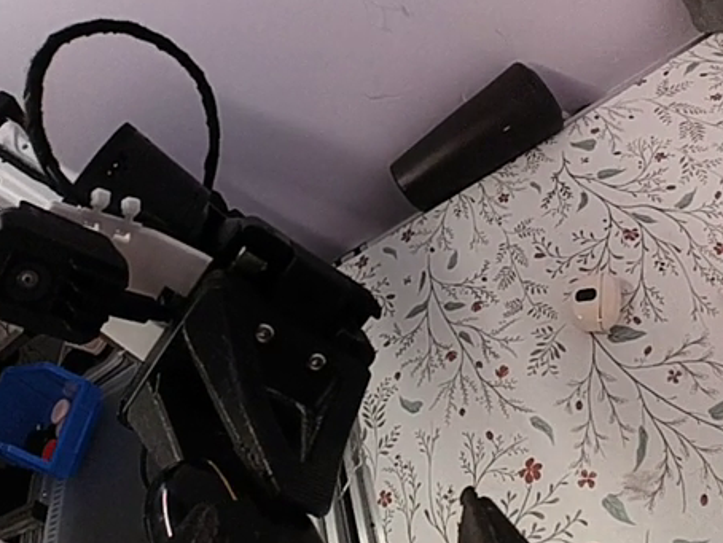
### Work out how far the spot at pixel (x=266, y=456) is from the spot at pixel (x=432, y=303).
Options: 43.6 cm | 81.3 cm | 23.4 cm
43.6 cm

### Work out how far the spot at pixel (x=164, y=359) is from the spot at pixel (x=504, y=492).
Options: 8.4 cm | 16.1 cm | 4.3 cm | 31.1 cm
31.1 cm

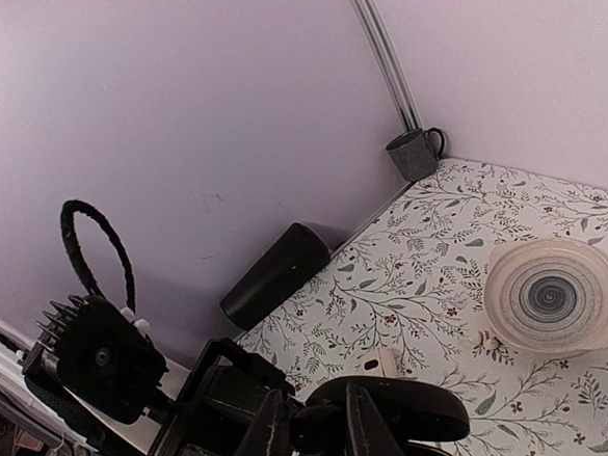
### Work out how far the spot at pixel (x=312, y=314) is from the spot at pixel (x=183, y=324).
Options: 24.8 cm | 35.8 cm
24.8 cm

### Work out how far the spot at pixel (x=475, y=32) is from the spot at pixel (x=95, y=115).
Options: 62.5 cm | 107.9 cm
62.5 cm

